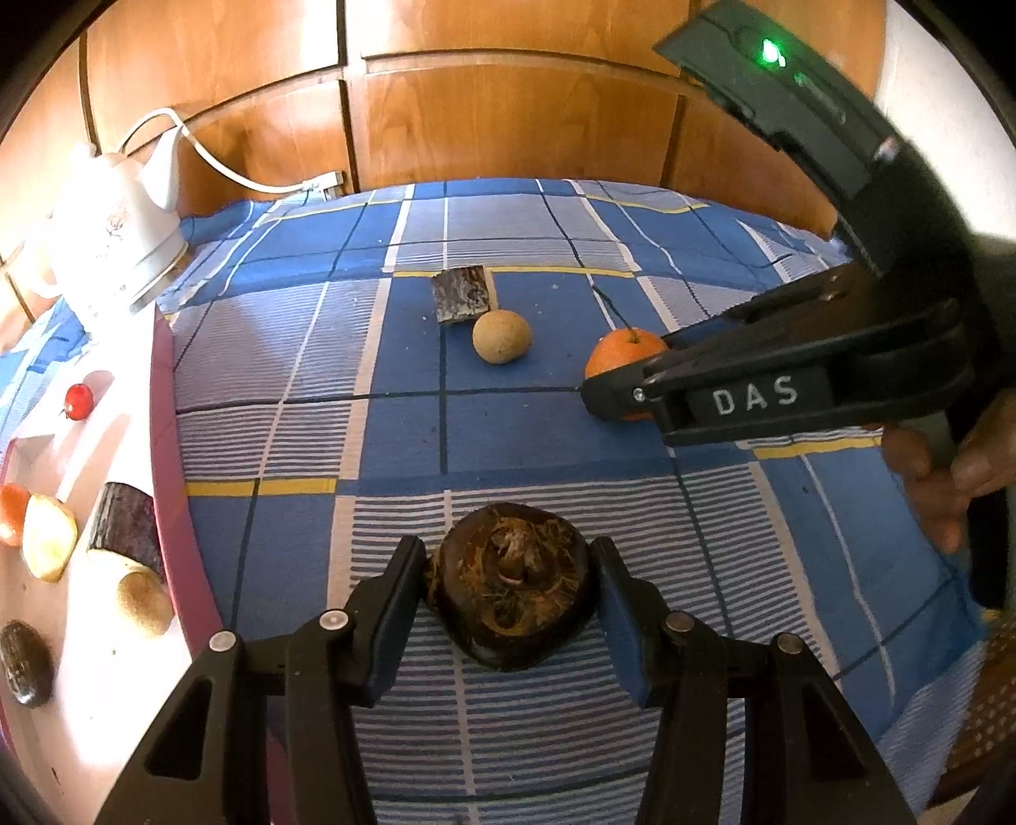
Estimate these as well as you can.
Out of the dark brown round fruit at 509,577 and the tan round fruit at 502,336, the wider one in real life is the dark brown round fruit.
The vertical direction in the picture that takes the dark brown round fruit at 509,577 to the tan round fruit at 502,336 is up.
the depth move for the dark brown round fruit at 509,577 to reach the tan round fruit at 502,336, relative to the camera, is farther
